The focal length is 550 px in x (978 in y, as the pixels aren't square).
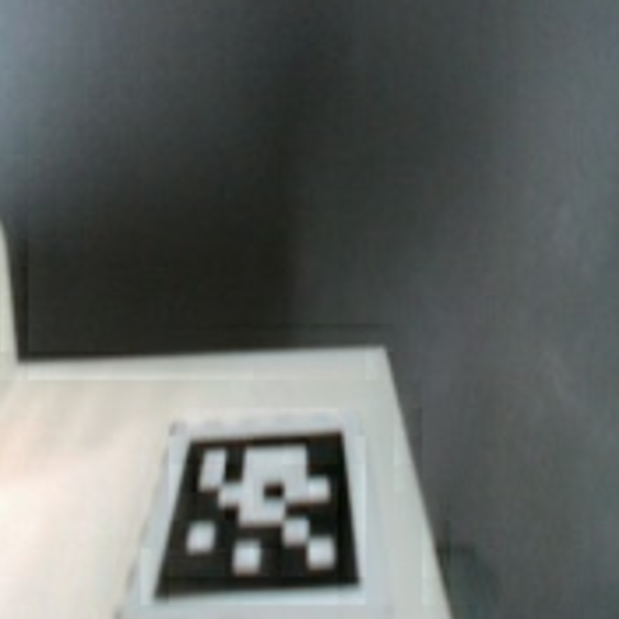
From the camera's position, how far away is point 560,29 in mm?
110

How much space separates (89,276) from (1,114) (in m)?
0.024

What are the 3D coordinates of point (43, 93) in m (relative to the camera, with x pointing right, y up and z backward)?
(-0.052, 0.024, -0.108)

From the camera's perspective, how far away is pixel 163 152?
0.112 meters

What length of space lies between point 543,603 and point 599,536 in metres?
0.016

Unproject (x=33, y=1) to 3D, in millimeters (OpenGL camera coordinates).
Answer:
(-52, 33, -105)

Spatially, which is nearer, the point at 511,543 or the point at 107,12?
the point at 107,12

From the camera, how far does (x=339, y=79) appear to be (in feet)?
0.362

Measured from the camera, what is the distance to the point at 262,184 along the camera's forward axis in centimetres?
11.4

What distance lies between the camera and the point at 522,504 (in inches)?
5.13

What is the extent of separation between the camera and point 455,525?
13.1 cm

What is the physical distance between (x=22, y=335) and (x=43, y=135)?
0.082 feet

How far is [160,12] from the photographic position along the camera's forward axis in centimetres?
10.7

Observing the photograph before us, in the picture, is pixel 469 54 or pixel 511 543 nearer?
pixel 469 54

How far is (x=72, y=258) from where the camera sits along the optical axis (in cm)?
11.5

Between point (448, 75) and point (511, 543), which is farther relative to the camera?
point (511, 543)

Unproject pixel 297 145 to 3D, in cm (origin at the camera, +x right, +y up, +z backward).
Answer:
(-0.3, 1.9, -11.2)

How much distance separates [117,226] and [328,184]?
0.044m

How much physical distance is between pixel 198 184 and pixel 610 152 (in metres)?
0.085

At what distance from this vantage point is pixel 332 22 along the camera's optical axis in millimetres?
108
